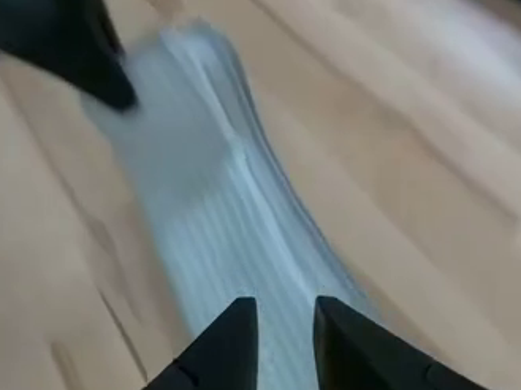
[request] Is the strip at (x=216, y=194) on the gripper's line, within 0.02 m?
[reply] no
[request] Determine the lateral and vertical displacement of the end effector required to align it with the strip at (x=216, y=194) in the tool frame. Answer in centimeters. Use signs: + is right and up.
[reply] -3.0, -3.8
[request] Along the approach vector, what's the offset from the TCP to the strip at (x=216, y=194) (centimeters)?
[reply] 23.8
